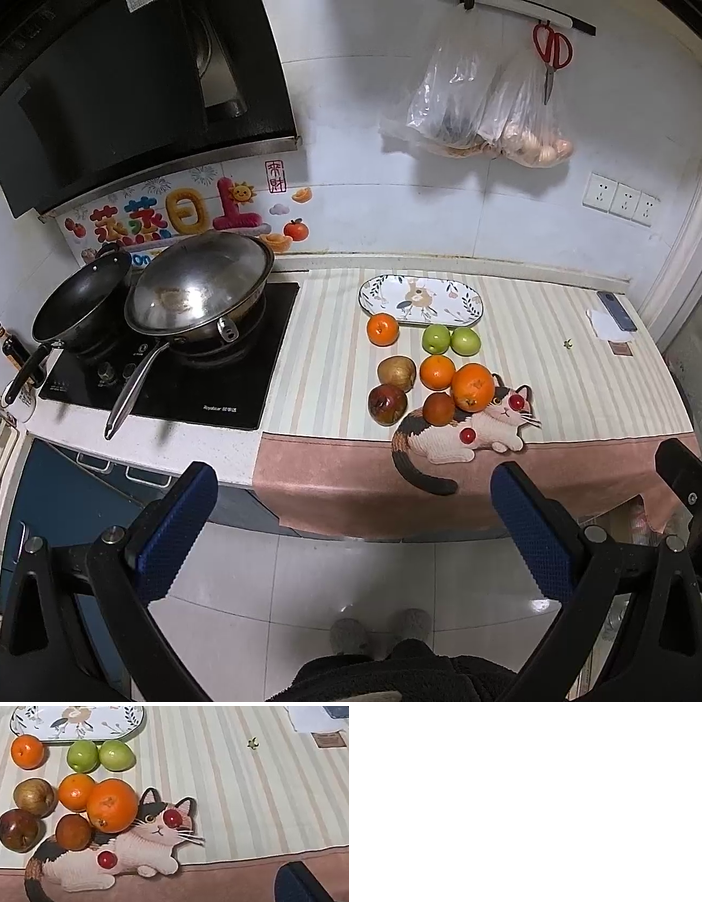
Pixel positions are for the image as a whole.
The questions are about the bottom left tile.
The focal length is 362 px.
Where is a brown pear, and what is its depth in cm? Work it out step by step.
Pixel: (33, 796)
Opposite edges: (16, 787), (56, 805)
Span in pixels = sqrt((56 - 16)^2 + (805 - 787)^2) = 44 px
Real span: about 7.0 cm
Distance = focal length * real span / span in pixels = 362 * 7.0 / 44 = 57.6 cm
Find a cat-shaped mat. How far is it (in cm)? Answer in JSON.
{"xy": [121, 860], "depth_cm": 50.5}
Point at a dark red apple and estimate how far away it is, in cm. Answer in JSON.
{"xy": [18, 829], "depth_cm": 49.3}
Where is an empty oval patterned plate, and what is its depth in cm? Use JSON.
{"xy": [78, 715], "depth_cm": 72.0}
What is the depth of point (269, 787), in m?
0.577
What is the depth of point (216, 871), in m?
0.483
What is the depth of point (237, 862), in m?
0.490
